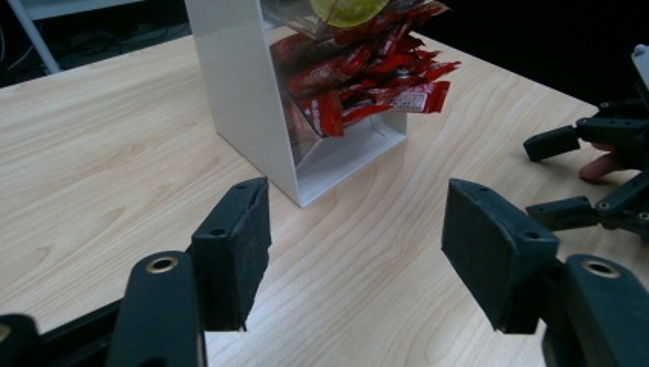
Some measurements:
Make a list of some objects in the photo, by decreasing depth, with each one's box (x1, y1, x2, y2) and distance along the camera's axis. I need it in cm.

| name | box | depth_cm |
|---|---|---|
| red snack packet | [422, 61, 461, 81] | 22.7 |
| red snack packet | [395, 34, 424, 54] | 22.6 |
| red snack packet | [390, 81, 450, 113] | 20.8 |
| white box | [185, 0, 407, 206] | 20.8 |
| red snack packet | [364, 54, 416, 78] | 20.3 |
| red snack packet | [373, 21, 407, 58] | 19.8 |
| red snack packet | [341, 99, 390, 128] | 19.4 |
| red snack packet | [297, 90, 343, 136] | 19.4 |
| red snack packet | [269, 34, 312, 69] | 18.8 |
| red snack packet | [286, 44, 372, 96] | 17.7 |

